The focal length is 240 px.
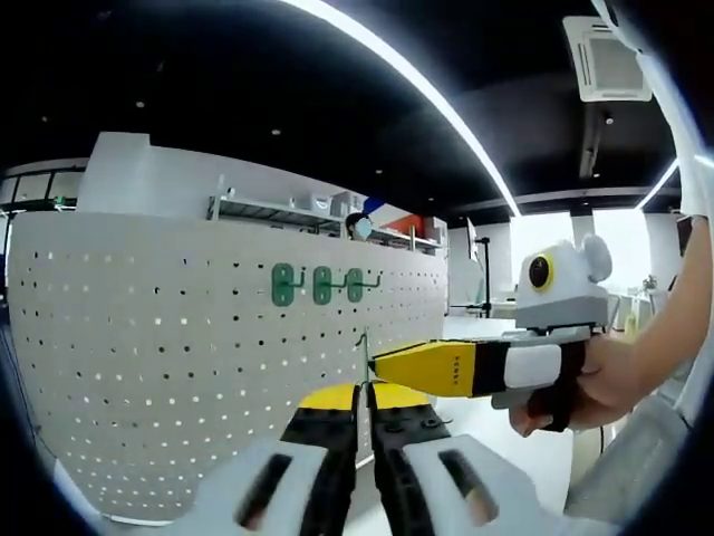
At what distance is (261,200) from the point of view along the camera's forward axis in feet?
8.53

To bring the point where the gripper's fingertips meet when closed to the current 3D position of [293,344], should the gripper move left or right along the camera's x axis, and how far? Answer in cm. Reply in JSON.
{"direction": "left", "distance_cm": 7.0}

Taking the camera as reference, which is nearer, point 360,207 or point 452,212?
point 360,207

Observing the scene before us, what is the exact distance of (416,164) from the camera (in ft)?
10.38

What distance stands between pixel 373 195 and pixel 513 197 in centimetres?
297.0

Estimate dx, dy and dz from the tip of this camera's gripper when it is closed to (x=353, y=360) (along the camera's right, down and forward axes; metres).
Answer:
(-0.007, 0.066, 0.178)

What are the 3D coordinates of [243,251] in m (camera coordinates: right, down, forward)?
(-0.111, -0.020, 0.206)

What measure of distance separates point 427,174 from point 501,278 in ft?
10.02

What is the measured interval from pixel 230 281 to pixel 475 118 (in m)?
3.10

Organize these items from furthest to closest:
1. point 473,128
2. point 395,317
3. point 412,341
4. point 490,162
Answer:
point 490,162
point 473,128
point 412,341
point 395,317

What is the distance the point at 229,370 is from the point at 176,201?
8.596 feet

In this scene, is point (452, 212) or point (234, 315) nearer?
point (234, 315)

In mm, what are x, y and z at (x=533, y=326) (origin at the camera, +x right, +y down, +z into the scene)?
(129, 40, 137)

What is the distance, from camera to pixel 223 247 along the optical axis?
19.1cm

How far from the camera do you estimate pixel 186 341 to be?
0.16 meters

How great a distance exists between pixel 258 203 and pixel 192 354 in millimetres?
2267

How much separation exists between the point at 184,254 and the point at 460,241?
561.3 cm

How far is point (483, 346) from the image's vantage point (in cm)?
9.4

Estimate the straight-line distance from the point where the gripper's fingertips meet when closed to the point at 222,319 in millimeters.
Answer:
141

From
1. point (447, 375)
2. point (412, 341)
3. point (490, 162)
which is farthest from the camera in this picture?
point (490, 162)

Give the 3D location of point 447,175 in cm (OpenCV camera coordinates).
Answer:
(143.5, -158.7, 345.1)

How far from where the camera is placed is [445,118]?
6.083ft

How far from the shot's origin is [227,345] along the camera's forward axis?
0.19 meters

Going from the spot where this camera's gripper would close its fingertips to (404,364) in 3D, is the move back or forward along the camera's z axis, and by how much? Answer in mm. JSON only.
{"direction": "back", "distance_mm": 20}

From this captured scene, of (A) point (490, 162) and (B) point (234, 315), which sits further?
(A) point (490, 162)

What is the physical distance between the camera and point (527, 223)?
462.0 centimetres

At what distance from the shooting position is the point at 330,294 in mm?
279
